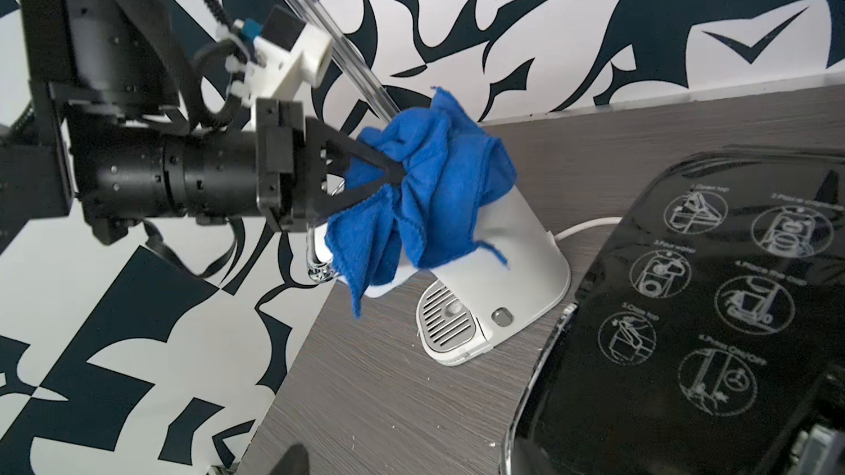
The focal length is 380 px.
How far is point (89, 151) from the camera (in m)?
0.225
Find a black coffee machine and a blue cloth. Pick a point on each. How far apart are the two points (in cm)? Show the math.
Black coffee machine: pixel (700, 412), depth ≈ 13.5 cm
Blue cloth: pixel (419, 218), depth ≈ 27.6 cm
Gap across the image ≈ 12.4 cm
Depth gap = 27.6 − 13.5 = 14.1 cm
Total distance = √(gap across the image² + depth gap²) = √(12.4² + 14.1²) = 18.8 cm
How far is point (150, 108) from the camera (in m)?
0.222
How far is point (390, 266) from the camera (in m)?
0.300
